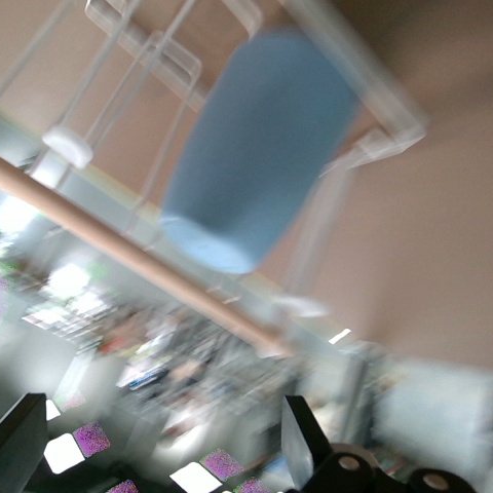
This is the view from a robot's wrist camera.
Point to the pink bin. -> I don't see any pink bin in this image.
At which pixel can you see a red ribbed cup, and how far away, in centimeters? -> The camera can't see the red ribbed cup from here.
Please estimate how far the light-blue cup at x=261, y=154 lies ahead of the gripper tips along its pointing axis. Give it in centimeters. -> Approximately 5.1 cm.
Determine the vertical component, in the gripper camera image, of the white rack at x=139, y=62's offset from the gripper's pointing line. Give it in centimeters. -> 20.4 cm up.
